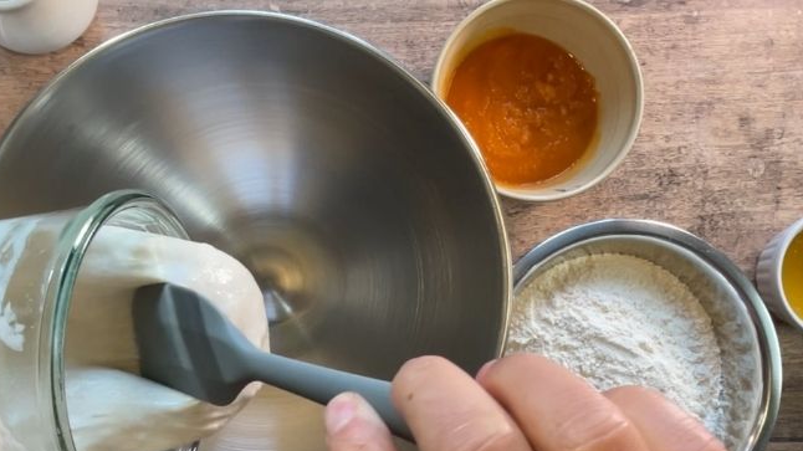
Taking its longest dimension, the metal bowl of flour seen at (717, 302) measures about 0.13 metres.
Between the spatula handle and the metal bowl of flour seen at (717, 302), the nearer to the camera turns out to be the spatula handle.
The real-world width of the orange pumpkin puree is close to 0.08 metres.
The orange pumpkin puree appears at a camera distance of 0.53 metres.
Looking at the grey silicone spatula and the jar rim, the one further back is the grey silicone spatula.
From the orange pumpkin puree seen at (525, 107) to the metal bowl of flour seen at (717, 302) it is 0.14 metres.
